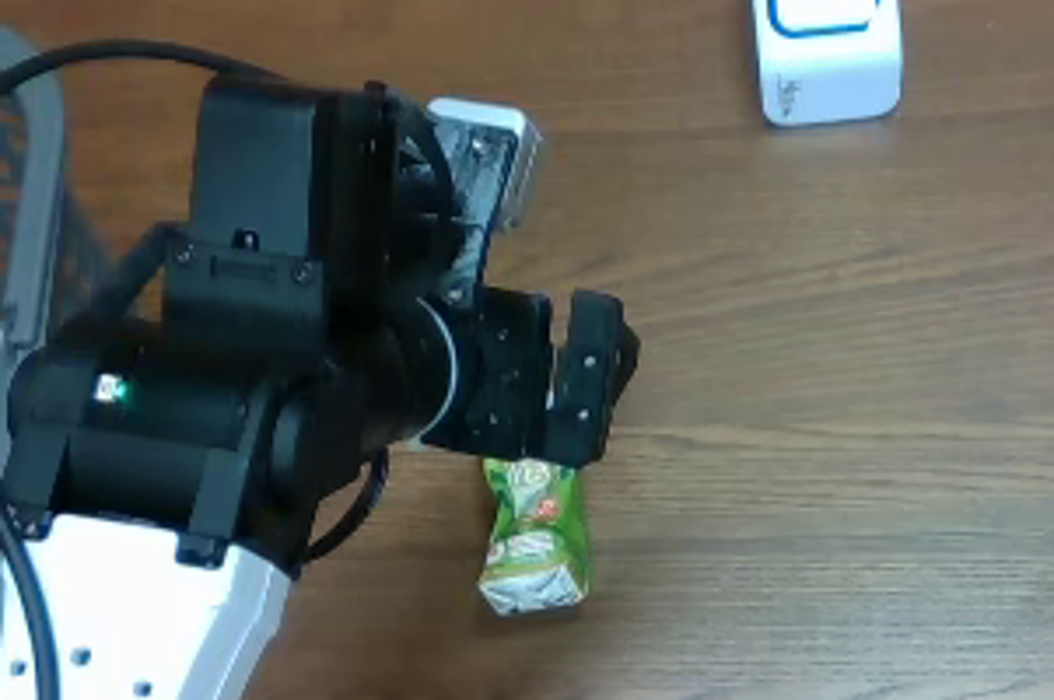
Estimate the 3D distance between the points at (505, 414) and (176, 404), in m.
0.181
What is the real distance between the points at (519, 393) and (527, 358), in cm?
1.4
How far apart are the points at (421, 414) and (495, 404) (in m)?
0.039
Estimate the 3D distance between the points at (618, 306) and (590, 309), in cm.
1.2
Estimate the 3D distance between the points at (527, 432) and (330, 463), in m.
0.137
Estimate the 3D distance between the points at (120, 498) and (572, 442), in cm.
21.7
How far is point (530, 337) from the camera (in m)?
0.593
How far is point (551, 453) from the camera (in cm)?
62.0
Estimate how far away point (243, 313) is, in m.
0.486
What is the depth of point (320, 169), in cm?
48.5
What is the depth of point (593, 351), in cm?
60.8
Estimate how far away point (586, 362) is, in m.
0.609
